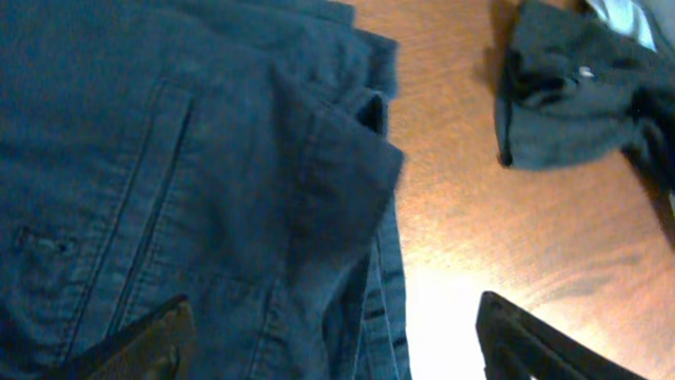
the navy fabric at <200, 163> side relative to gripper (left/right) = left
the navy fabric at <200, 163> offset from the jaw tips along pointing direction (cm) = 10.1
